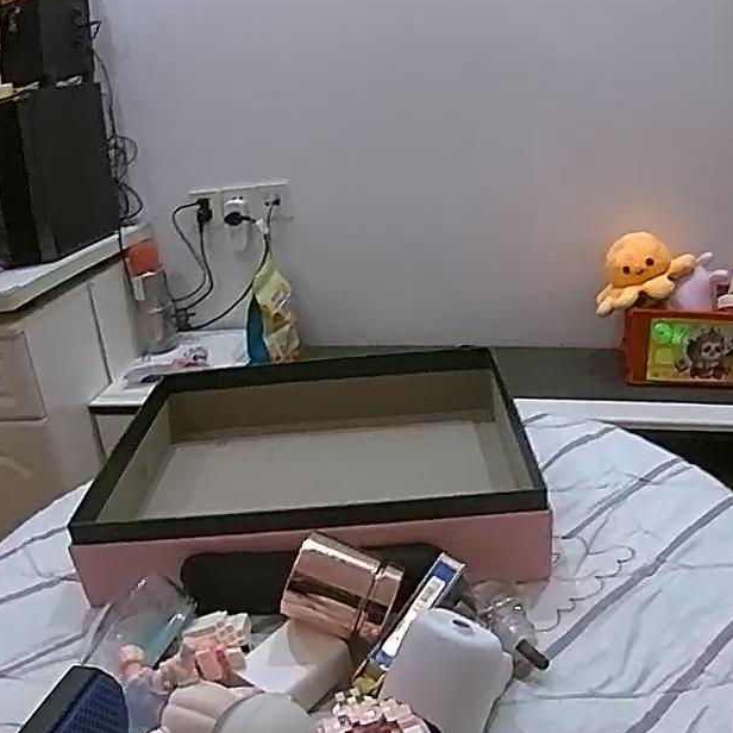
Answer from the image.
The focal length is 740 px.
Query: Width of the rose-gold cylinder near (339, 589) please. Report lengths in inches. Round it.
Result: Best guess: 2 in.
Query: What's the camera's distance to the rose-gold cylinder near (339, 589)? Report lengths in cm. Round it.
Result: Roughly 35 cm from the viewpoint.
